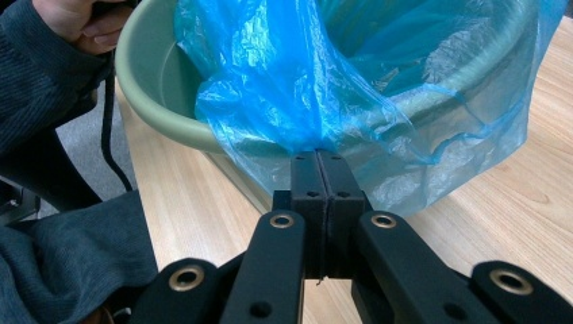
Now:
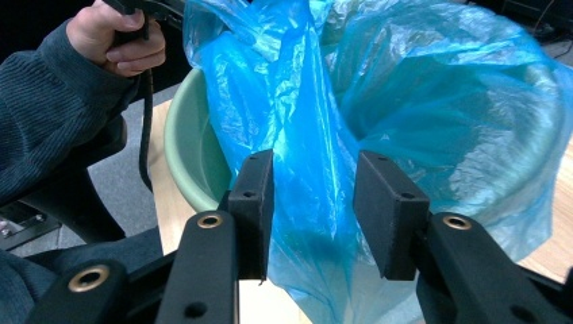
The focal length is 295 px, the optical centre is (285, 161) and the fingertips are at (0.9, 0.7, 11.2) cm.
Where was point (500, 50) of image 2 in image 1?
out of view
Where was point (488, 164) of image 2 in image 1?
[461, 51]
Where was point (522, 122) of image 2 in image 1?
[499, 9]
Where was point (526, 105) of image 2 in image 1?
out of view
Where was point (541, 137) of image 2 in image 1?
[515, 26]
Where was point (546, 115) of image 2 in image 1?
[524, 4]
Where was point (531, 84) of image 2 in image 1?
out of view
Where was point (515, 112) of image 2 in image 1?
[494, 0]
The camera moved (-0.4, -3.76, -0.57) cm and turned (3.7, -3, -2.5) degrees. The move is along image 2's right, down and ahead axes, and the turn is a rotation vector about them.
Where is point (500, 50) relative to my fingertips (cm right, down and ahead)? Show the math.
Same point in image 1: out of view, so can't triangulate
Depth by eye ≈ 16.7 cm
Right of the camera ≈ 12.3 cm
Down from the camera ≈ -6.4 cm
Offset = (right, down, depth) - fingertips = (12.3, -6.4, 16.7) - (0.9, 0.7, 11.2) = (11.4, -7.1, 5.5) cm
Would closing now pinch that exact spot? no
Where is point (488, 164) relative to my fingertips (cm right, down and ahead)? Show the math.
Same point in image 1: (461, 51)
Lens distortion: small
Without the rotation = (461, 51) rotated by (-3.7, 3, 2.5) degrees = (483, 77)
Parallax in y = 77 - 164 = -87 px
Pixels from centre = 77 - 161 = -84 px
Depth = (focal length × move down - pixels from centre × move ahead) / parallax = (295 × (-3.76) - (-84) × (-0.57)) / (-87) = (-1109.2 - 47.88) / (-87) = -1157.08 / (-87) = 13.3 cm
Right of the camera = (x - centre x) × depth / focal length = (488 - 285) × 13.3 / 295 = 9.2 cm
Down from the camera = (y - centre y) × depth / focal length = (164 - 161) × 13.3 / 295 = 0.1 cm
Offset = (right, down, depth) - fingertips = (9.2, 0.1, 13.3) - (0.9, 0.7, 11.2) = (8.3, -0.6, 2.1) cm
Would closing now pinch that exact spot? no
